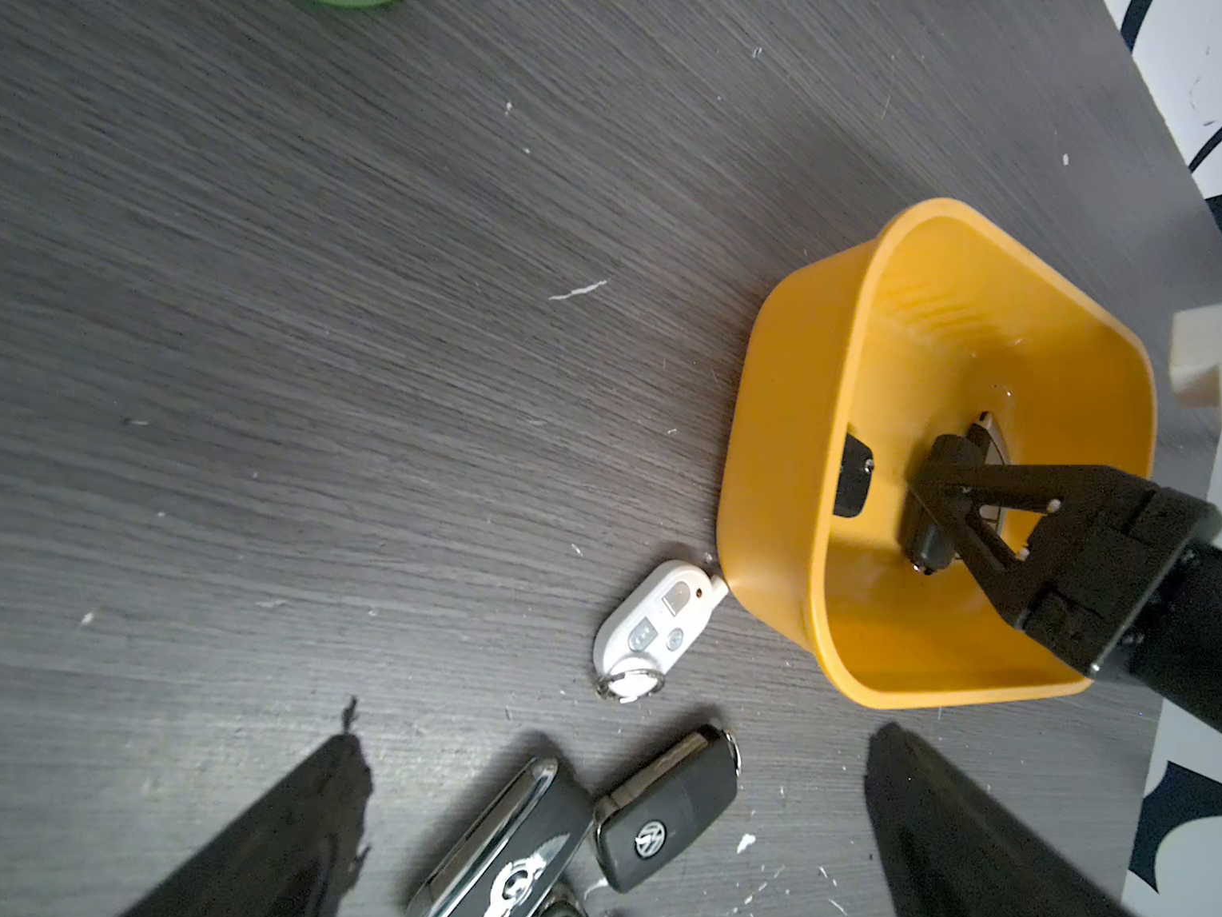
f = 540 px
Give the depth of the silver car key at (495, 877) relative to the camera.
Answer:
About 0.170 m from the camera.
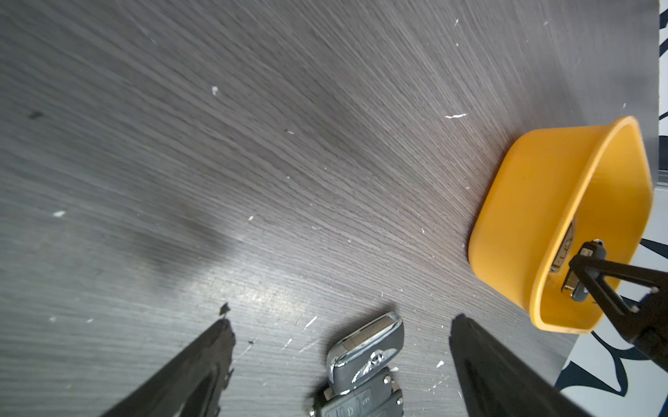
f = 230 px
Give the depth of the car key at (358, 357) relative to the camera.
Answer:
About 0.161 m from the camera.
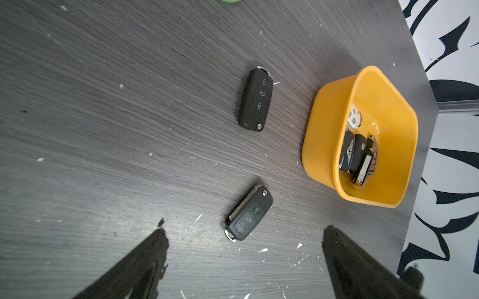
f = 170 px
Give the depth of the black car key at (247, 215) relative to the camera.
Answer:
About 0.194 m from the camera.
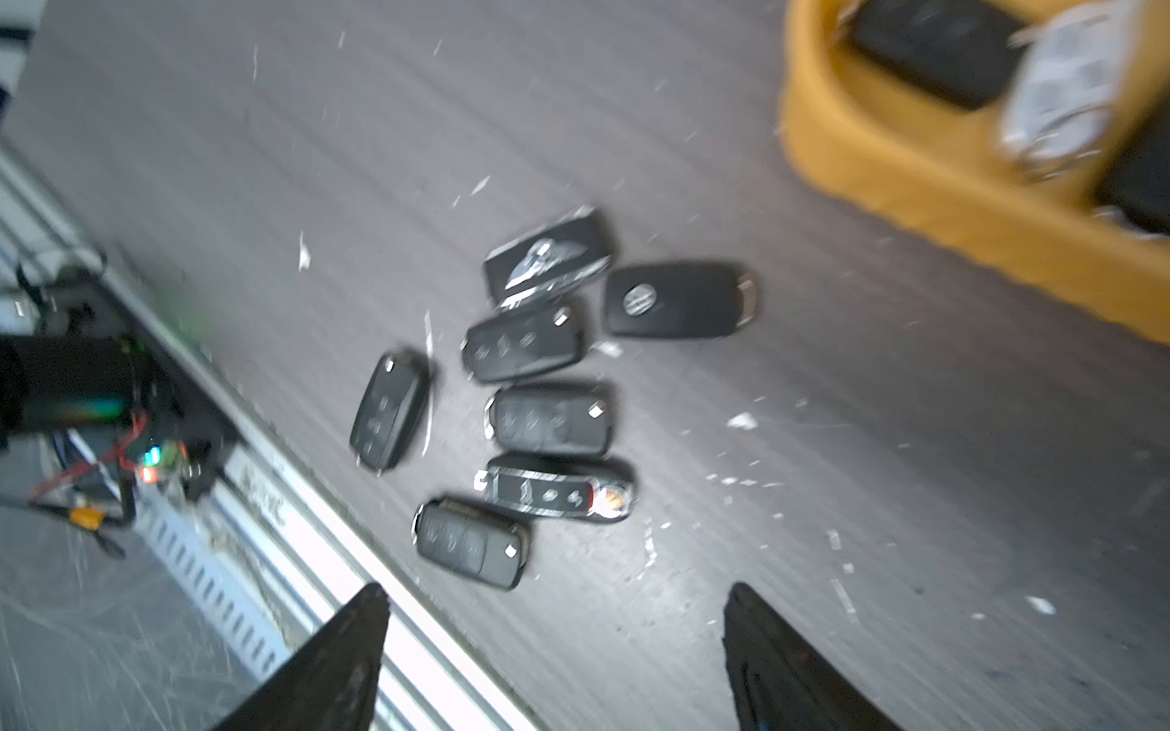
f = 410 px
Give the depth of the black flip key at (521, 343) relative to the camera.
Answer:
About 0.213 m from the camera.
